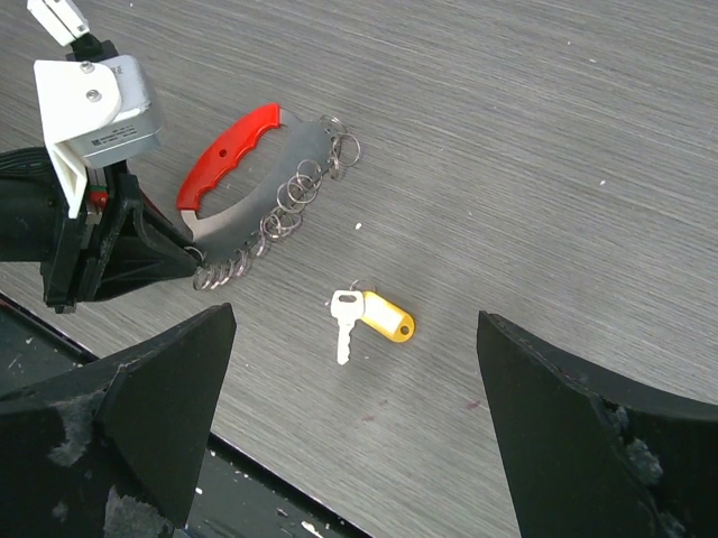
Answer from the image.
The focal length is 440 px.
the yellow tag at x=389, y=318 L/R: right
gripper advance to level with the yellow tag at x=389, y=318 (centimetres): 9
